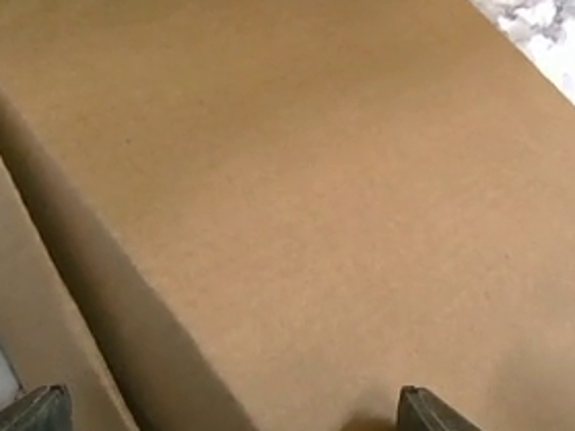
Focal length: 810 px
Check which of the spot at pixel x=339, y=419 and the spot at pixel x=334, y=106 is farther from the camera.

spot at pixel x=334, y=106

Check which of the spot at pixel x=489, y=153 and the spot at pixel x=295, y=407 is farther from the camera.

spot at pixel x=489, y=153

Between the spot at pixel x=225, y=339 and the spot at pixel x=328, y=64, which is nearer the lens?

spot at pixel x=225, y=339

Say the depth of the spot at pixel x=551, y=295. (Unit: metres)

0.201

